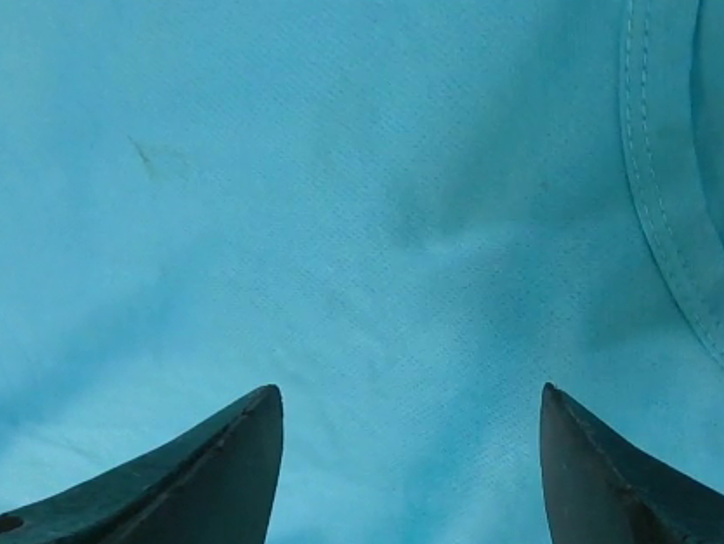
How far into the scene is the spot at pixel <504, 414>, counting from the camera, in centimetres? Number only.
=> 18.8
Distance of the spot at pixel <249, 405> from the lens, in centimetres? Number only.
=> 13.0
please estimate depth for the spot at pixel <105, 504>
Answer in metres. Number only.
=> 0.085
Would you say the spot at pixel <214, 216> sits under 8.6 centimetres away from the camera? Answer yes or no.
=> No
